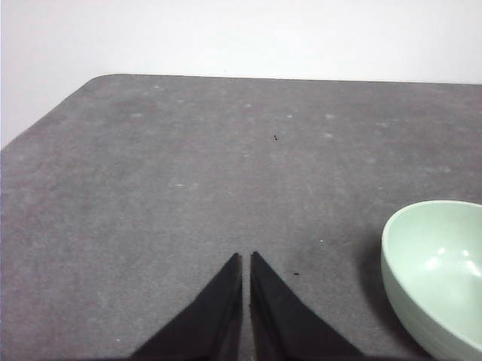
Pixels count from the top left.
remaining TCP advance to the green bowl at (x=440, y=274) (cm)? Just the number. 12.8
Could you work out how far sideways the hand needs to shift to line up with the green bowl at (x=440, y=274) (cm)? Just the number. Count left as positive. -15.5
